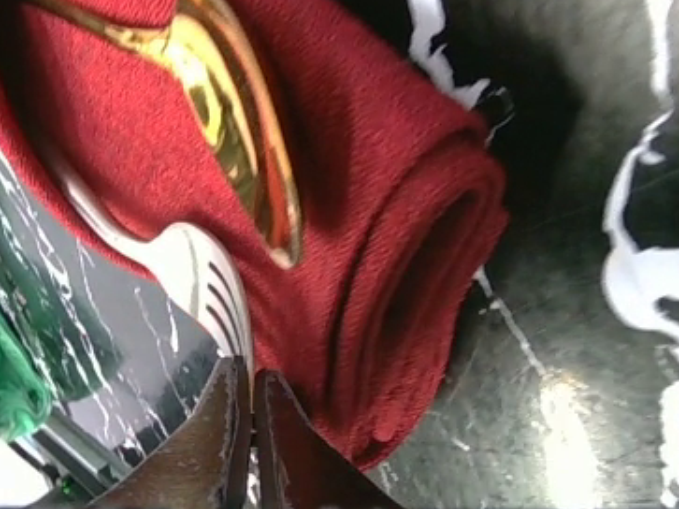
Are you pointing at the gold spoon closely enough that the miss is under 2.7 cm?
A. Yes B. No

B

Are you pointing at the cloth at (401,186) closely enough that the miss is under 3 cm?
A. No B. Yes

A

Please report the distance between the lens and the cloth at (401,186).
A. 11 cm B. 18 cm

A

How far forward until the jaws are level with the gold spoon?
A. 3 cm B. 5 cm

A

